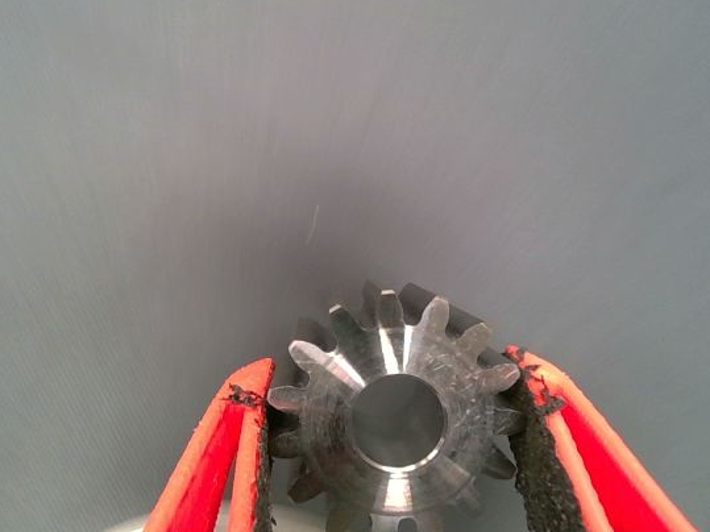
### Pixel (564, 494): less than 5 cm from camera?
No.

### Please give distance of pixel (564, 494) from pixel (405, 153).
10.0 cm.

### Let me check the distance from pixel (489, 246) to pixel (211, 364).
8.8 cm.

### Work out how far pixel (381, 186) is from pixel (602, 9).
9.2 cm.

